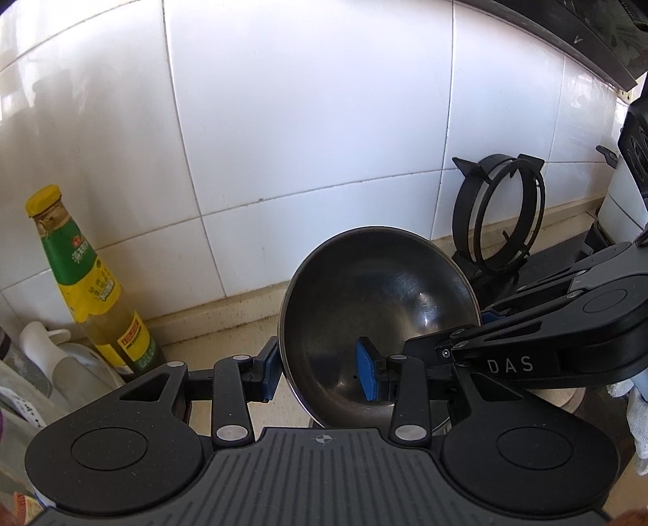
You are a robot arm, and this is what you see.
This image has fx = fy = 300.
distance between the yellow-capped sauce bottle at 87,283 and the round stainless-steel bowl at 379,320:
244 millimeters.
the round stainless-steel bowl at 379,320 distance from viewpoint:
158 millimeters.
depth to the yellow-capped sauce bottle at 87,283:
207 millimeters.
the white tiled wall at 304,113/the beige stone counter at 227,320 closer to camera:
The white tiled wall.
